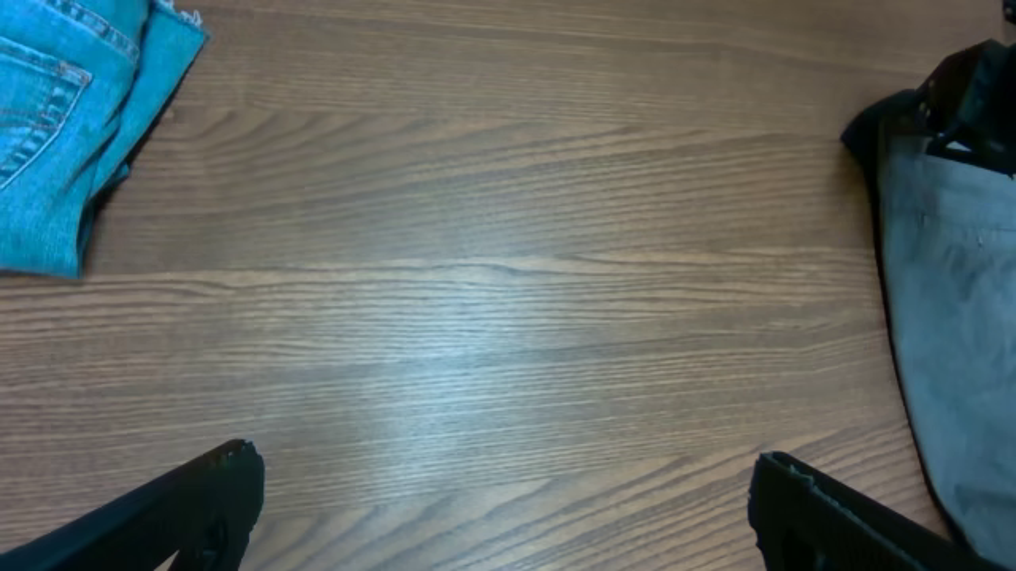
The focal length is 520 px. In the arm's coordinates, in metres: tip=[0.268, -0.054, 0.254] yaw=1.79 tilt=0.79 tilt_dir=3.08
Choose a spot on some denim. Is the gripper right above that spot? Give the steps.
Denim: at (97, 54)
Spot straight below the gripper: (399, 449)
Gap right in the picture ~ -0.205 m
Gap up in the picture ~ 0.233 m
Picture right, in the arm's axes = (cos(yaw), sin(yaw)) = (cos(1.79), sin(1.79)) = (-0.217, 0.976)
Picture up, in the arm's axes = (-sin(yaw), cos(yaw)) = (-0.976, -0.217)
Move = gap right * picture right + gap up * picture up = -0.205 * (-0.217, 0.976) + 0.233 * (-0.976, -0.217) = (-0.183, -0.251) m
Target = tip + move = (0.268, -0.054) + (-0.183, -0.251) = (0.085, -0.305) m
Length of the move = sqrt((-0.183)**2 + (-0.251)**2) = 0.311 m
Lined up (within 0.02 m)? 0.311 >= 0.02, so no
